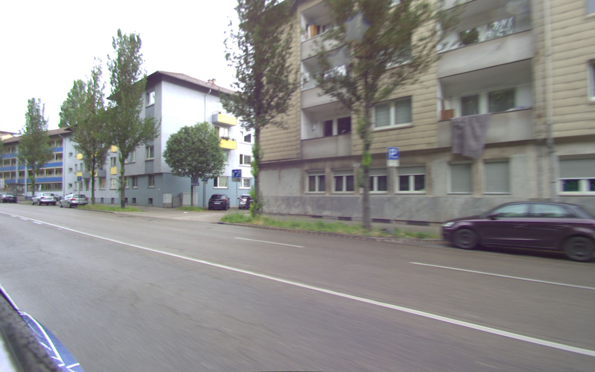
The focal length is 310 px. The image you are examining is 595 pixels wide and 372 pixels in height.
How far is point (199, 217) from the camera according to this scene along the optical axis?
58.4 ft

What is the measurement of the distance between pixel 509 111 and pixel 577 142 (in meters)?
2.36

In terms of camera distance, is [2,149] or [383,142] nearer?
[383,142]

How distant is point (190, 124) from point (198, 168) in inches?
157

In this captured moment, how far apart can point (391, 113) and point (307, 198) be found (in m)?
6.58

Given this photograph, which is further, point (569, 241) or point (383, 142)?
point (383, 142)

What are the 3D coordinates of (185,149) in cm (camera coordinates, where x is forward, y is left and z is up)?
(2645, 919, 291)

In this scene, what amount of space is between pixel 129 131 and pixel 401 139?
21.7m

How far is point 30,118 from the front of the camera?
44600 millimetres

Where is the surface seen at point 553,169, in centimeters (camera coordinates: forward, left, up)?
(1125, -947, 54)

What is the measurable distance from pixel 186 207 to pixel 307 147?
46.2 ft

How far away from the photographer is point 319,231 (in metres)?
11.6

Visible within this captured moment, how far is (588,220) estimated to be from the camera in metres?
7.25

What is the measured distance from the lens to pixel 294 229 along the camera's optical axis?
12.3 meters

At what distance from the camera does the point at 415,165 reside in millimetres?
14603

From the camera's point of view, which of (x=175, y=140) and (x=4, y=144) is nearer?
(x=175, y=140)

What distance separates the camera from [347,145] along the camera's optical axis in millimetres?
16413

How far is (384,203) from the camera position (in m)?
15.3

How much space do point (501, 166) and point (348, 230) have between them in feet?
22.6

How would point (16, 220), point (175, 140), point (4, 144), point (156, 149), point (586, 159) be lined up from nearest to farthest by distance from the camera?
1. point (586, 159)
2. point (16, 220)
3. point (175, 140)
4. point (156, 149)
5. point (4, 144)

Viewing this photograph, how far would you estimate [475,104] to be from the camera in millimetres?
13947

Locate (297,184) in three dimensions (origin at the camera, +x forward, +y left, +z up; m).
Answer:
(18.88, -0.28, 0.02)

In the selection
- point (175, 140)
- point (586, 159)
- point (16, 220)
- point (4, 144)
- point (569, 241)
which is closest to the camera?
point (569, 241)
